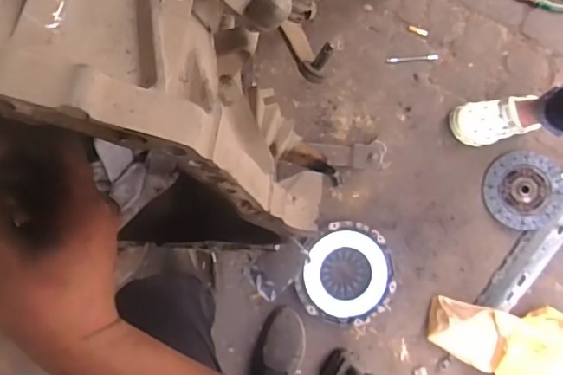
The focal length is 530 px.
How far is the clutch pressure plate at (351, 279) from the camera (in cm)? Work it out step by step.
Endpoints: (344, 221), (344, 325)
True size ~ 26.2 cm
Size in pixels = 325 - 221 = 104 px
Distance from the camera = focal length * true size / size in pixels = 530 * 26.2 / 104 = 133.5 cm
